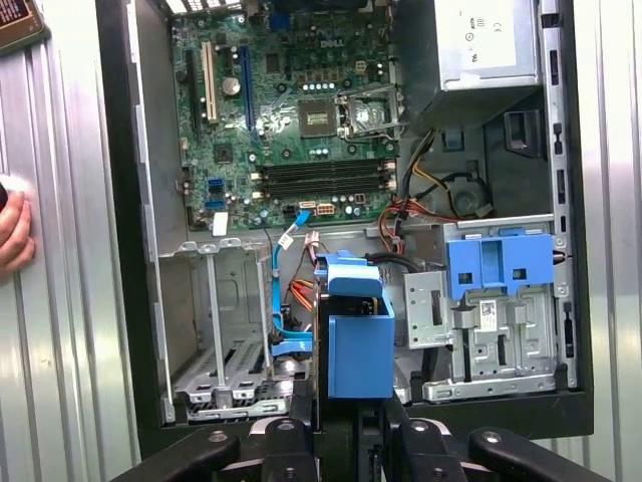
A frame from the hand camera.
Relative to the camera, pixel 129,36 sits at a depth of 298 millimeters.
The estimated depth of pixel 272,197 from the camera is 449 millimeters.
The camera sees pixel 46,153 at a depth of 465 millimeters.
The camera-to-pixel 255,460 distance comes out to 102 millimeters.
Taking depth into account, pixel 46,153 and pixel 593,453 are 762 millimeters apart.
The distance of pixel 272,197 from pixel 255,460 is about 366 millimeters.
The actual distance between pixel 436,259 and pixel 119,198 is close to 256 millimeters.
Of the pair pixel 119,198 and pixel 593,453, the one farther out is pixel 593,453.
